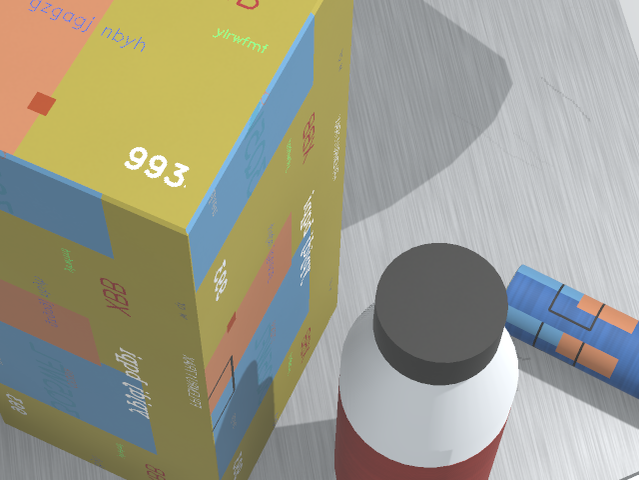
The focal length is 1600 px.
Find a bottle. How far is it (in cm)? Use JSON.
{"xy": [426, 371], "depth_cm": 35.9}
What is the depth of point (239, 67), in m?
0.319
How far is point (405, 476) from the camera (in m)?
0.401
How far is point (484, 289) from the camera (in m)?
0.362
